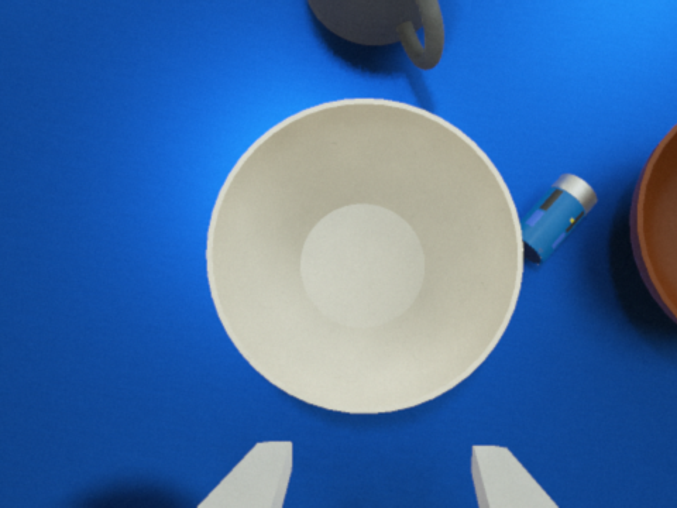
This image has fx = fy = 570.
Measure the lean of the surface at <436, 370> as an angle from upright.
21 degrees.

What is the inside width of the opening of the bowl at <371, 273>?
14.2 centimetres.

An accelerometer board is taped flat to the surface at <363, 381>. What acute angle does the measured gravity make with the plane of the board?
25 degrees.

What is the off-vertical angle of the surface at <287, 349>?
26 degrees.

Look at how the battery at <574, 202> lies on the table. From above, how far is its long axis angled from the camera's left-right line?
47 degrees.

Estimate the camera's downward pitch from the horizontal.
83 degrees.

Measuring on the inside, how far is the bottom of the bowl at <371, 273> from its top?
7.0 centimetres.

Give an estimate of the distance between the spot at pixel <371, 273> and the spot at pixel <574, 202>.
12.3 centimetres.

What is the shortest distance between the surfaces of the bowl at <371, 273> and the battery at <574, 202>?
3.1 centimetres.

